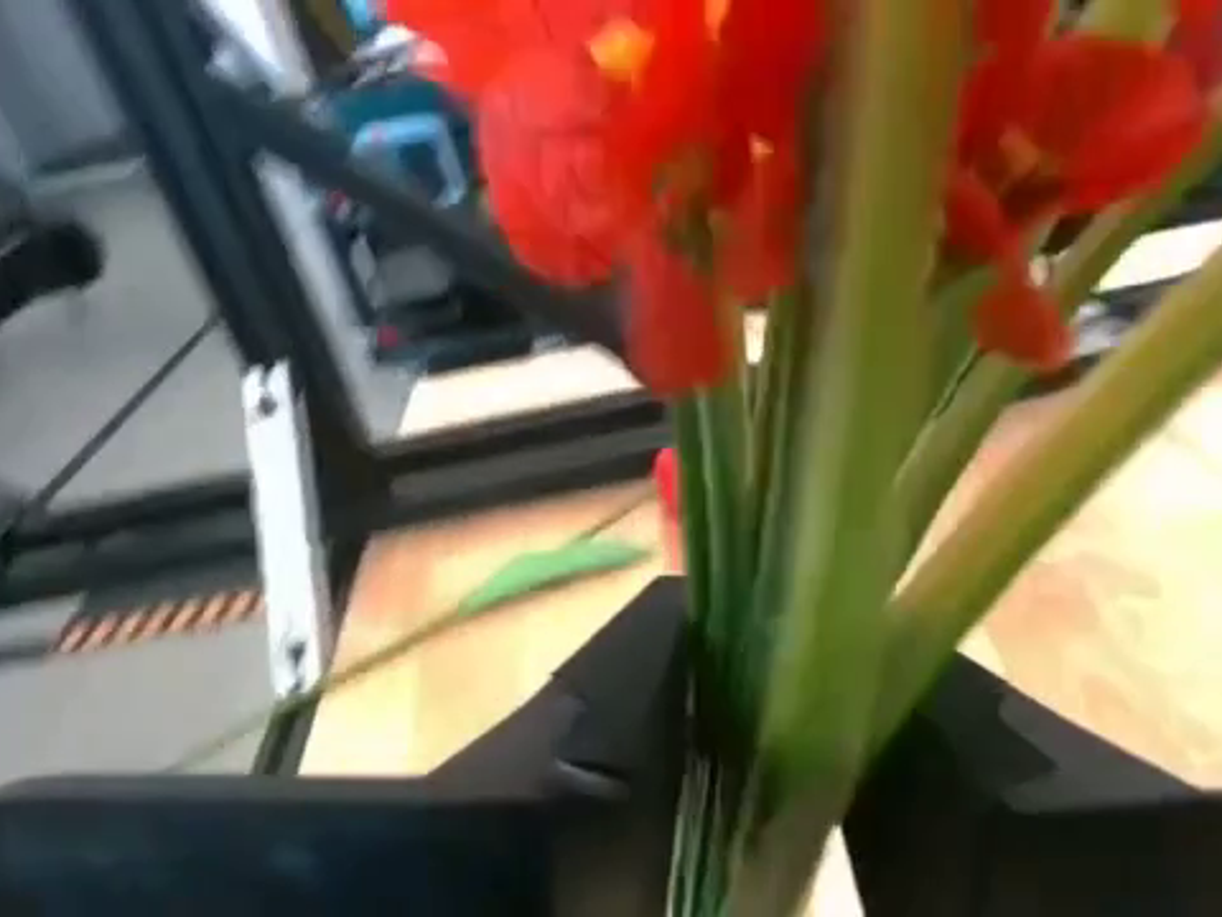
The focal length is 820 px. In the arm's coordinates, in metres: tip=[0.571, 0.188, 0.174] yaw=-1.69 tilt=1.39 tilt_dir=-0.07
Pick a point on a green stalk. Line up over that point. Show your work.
Green stalk: at (968, 569)
Where the gripper would land: below the picture
Error right in the picture ≈ 0.020 m
Error up in the picture ≈ -0.028 m (as if seen from straight overhead; perspective puts the point's pixel above the landing spot)
Picture right, in the arm's axes = (cos(yaw), sin(yaw)) = (cos(-1.69), sin(-1.69)) = (-0.119, -0.993)
Picture up, in the arm's axes = (-sin(yaw), cos(yaw)) = (0.993, -0.119)
Move = error right * picture right + error up * picture up = 0.020 * (-0.119, -0.993) + (-0.028) * (0.993, -0.119) = (-0.030, -0.017) m
Target = tip + move = (0.571, 0.188) + (-0.030, -0.017) = (0.541, 0.171) m
Distance to move = sqrt((-0.030)^2 + (-0.017)^2) = 0.034 m
Lined up before moving (within 0.02 m)? 0.034 >= 0.02, so no
